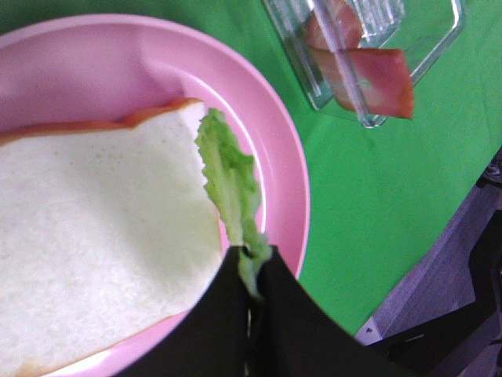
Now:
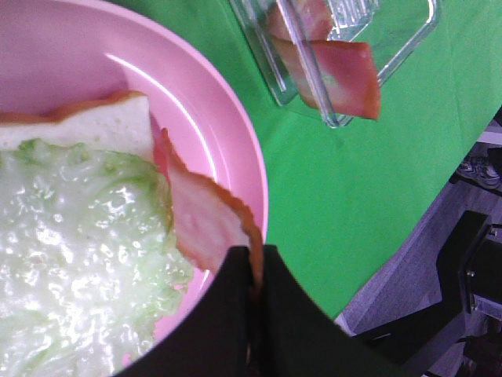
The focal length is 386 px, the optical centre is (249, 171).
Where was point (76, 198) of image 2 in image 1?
[148, 193]
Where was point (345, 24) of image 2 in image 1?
[374, 33]
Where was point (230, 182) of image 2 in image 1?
[274, 181]
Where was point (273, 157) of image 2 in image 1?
[310, 158]
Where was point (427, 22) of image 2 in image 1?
[453, 27]
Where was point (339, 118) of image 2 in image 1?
[374, 119]
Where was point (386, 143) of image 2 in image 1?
[415, 144]
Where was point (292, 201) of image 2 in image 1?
[327, 200]
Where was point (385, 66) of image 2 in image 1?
[415, 70]
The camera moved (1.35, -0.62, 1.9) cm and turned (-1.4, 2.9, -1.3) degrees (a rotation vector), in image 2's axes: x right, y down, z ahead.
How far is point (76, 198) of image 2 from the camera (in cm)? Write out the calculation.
Match in image 1: (148, 193)
Lens distortion: small
With the camera's turn undone = (148, 193) rotated by (1.4, -2.9, 1.3) degrees = (127, 181)
Shift in x = 127 - 76 = 51 px
Pixels from centre = 127 - 249 = -122 px
Depth = (focal length * move right - pixels from centre * move ahead) / shift = (386 * 1.35 - (-122) * 1.9) / 51 = (521.1 - (-231.8)) / 51 = 752.9 / 51 = 14.8 cm
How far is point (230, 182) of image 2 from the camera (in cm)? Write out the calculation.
Match in image 1: (274, 181)
Lens distortion: small
With the camera's turn undone = (274, 181) rotated by (1.4, -2.9, 1.3) degrees = (254, 172)
Shift in x = 254 - 230 = 24 px
Pixels from centre = 254 - 249 = 5 px
Depth = (focal length * move right - pixels from centre * move ahead) / shift = (386 * 1.35 - 5 * 1.9) / 24 = (521.1 - 9.5) / 24 = 511.6 / 24 = 21.3 cm
